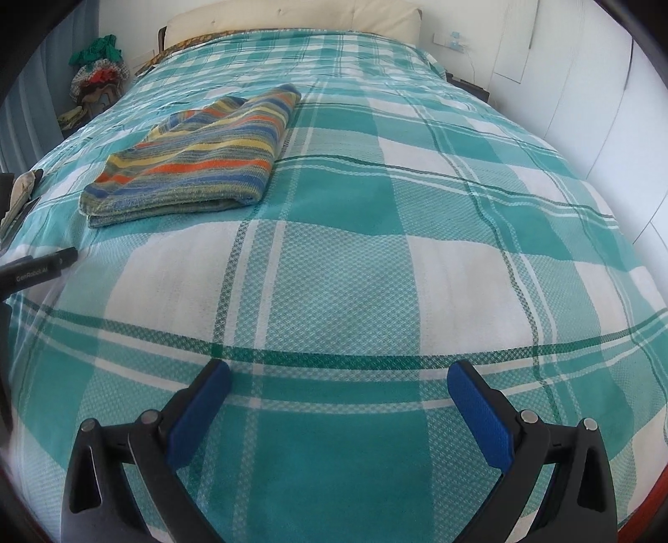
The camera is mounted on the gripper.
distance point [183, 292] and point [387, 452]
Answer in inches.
roughly 4.8in
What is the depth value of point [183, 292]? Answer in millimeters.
roughly 117mm
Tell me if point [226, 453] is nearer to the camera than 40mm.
no
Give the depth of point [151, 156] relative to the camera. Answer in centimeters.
roughly 17.6cm
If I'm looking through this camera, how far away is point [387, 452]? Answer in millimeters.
roughly 85mm
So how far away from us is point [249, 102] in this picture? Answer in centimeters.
roughly 24.9cm
